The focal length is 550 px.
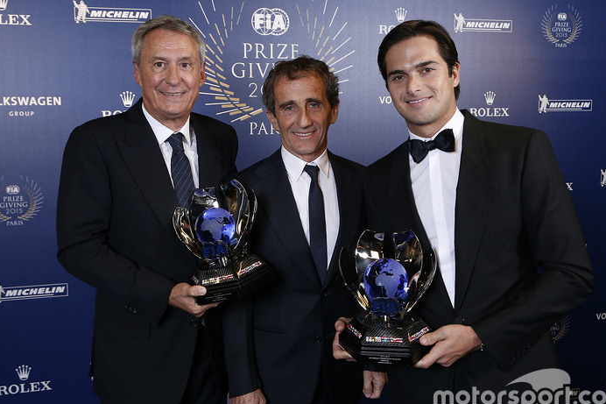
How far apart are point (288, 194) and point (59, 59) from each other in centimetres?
193

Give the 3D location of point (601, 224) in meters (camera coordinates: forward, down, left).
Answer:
(3.98, 0.16, -2.13)

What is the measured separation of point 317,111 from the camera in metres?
2.18

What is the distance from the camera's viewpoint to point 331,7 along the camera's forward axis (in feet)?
11.7

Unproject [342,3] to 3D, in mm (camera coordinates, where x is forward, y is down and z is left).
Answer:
(3570, -1275, -256)

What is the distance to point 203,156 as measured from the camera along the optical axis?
2273 mm

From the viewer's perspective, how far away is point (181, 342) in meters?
2.15

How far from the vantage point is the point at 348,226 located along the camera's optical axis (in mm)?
2081

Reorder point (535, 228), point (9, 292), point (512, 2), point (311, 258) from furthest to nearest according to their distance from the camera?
point (512, 2)
point (9, 292)
point (311, 258)
point (535, 228)

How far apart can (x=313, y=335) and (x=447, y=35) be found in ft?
3.87

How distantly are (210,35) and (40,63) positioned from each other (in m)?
1.00

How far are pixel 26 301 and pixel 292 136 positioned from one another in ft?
7.00

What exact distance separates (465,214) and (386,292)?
1.14 feet

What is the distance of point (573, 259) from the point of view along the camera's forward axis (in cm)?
168

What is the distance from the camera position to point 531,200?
5.58 ft

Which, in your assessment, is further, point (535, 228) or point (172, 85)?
point (172, 85)

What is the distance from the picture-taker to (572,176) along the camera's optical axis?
3957 millimetres

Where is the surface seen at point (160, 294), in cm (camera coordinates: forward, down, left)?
(200, 34, 52)

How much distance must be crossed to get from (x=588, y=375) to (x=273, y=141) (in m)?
2.82

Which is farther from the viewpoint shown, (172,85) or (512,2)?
(512,2)

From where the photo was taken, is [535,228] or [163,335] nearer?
[535,228]

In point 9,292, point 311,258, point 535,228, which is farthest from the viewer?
point 9,292

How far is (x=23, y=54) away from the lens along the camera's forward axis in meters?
3.16
